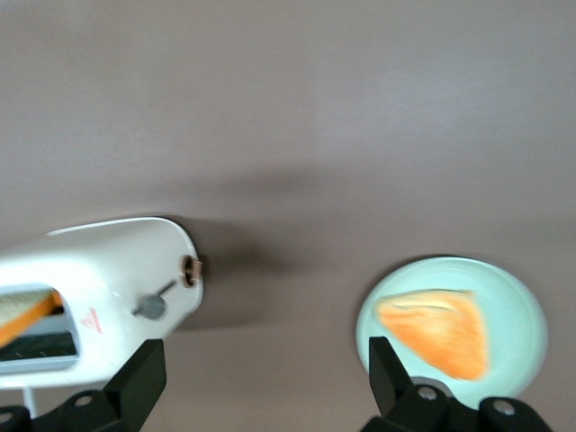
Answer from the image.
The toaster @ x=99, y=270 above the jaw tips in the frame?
Yes.
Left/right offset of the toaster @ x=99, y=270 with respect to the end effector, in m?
0.160 m to the left.
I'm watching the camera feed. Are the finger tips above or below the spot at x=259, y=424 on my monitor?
Above.
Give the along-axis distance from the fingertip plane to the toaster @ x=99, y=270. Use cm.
14.5 cm.
